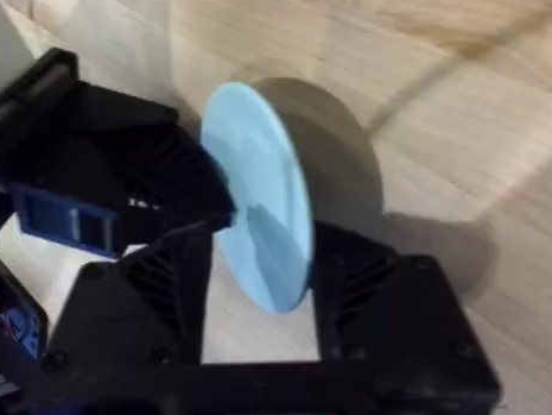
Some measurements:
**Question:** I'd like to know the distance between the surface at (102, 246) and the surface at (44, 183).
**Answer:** approximately 1.5in

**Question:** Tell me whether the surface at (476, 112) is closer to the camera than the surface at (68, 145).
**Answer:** yes

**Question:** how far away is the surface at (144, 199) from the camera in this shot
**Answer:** approximately 8.1in

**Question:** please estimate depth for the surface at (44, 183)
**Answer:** approximately 7.3in

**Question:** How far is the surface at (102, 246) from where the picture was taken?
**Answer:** approximately 8.0in

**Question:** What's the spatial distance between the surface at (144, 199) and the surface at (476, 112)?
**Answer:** approximately 5.9in

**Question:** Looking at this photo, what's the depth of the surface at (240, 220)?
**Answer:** approximately 9.3in

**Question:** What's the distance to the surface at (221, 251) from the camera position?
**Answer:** approximately 10.8in

